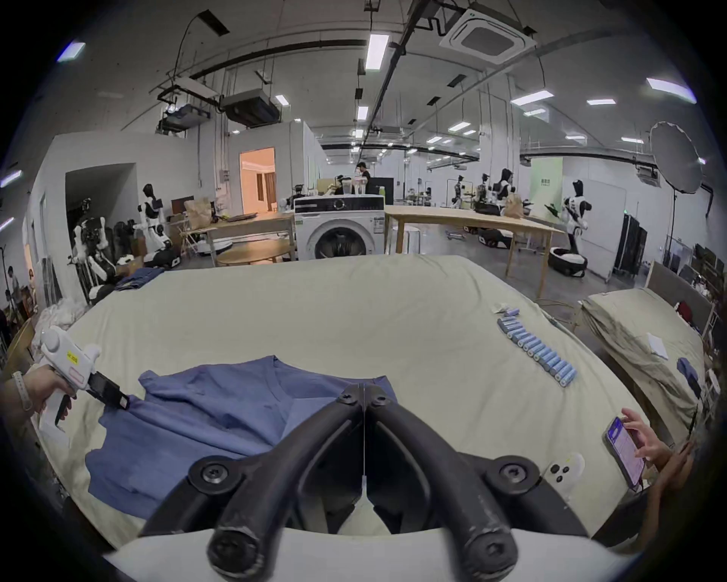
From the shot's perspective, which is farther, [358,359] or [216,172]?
[216,172]

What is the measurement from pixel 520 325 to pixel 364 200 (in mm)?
1119

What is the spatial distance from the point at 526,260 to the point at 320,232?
3.331 m

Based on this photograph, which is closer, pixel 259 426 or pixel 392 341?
pixel 259 426

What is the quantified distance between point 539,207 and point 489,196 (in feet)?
4.010

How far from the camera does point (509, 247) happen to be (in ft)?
11.265

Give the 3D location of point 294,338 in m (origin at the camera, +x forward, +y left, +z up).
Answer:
(0.462, 0.155, -0.106)

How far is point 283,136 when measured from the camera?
471.8 centimetres

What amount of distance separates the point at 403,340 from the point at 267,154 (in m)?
6.809

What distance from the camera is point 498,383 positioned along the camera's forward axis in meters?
0.326

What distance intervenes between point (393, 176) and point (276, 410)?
799.6 centimetres

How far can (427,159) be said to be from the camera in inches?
252.09

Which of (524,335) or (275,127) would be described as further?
(275,127)

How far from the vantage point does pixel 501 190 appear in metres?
3.125

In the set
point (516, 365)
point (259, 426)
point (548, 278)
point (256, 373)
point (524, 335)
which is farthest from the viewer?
point (548, 278)

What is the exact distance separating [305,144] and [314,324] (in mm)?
6473

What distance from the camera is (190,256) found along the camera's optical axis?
333.3 centimetres

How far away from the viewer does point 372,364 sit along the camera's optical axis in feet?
1.294

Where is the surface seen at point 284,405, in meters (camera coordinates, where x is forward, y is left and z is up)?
(0.271, 0.115, -0.166)

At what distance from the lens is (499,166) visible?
4.609 meters

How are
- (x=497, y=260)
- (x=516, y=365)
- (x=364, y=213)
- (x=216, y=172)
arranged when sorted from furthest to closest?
(x=216, y=172) > (x=497, y=260) > (x=364, y=213) > (x=516, y=365)

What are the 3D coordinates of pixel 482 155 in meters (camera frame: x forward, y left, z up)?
(4.891, -3.490, 3.992)

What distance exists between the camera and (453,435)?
0.249 m
